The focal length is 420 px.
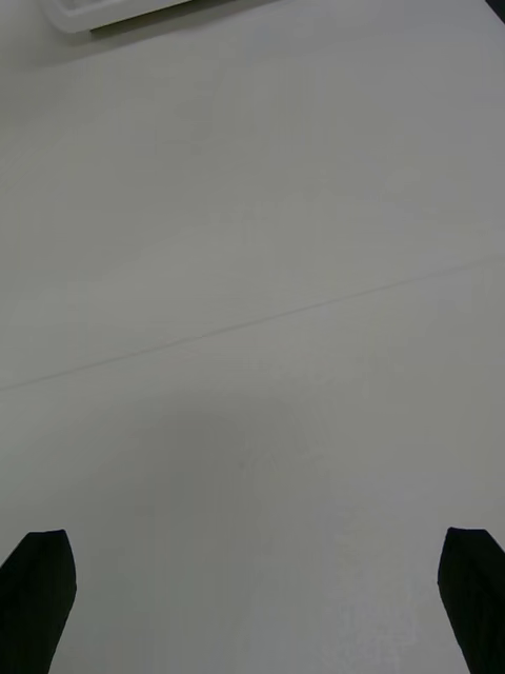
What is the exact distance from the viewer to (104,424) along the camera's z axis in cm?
33.6

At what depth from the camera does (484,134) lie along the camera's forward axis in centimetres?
41.1

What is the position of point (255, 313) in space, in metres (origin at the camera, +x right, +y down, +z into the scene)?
(0.007, -0.022, 0.361)

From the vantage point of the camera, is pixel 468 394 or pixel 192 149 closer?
pixel 468 394

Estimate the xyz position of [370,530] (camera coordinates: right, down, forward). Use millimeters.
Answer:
(85, 132, 283)

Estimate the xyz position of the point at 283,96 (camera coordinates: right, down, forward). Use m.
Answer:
(0.041, -0.276, 0.468)

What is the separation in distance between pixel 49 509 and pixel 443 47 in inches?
24.30

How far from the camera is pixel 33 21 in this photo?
593 millimetres

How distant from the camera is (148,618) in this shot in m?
0.277

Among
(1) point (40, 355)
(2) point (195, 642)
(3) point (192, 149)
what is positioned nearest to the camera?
(2) point (195, 642)

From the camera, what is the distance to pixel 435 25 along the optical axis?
0.486m

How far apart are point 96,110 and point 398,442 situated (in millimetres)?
499

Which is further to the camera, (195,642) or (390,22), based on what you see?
(390,22)

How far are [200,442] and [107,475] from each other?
76 millimetres

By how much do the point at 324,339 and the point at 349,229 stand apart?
0.377 feet

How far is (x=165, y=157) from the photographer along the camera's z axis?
17.72 inches

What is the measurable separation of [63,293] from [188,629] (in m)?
0.299

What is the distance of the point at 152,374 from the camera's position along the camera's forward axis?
0.349 m

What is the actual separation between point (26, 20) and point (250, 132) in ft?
1.398

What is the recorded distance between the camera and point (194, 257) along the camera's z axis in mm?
392

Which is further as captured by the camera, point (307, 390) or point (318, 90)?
point (318, 90)

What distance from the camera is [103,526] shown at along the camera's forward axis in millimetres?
305

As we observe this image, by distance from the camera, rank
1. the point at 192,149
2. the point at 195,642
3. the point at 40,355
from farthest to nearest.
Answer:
1. the point at 192,149
2. the point at 40,355
3. the point at 195,642
